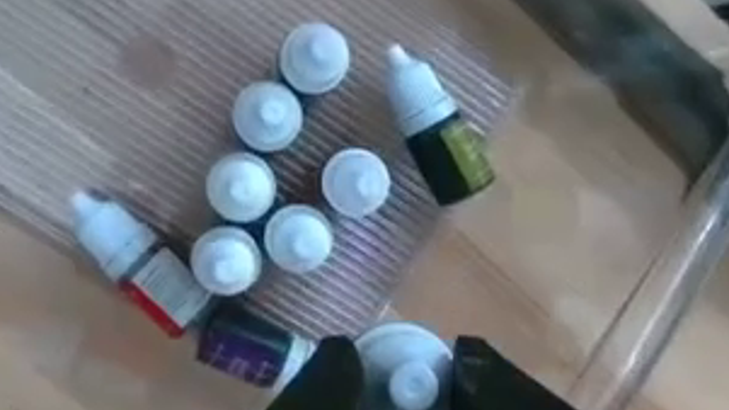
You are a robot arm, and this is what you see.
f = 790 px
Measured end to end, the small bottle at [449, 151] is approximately 4.9 centimeters.
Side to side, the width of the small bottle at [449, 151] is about 1.7 centimeters.
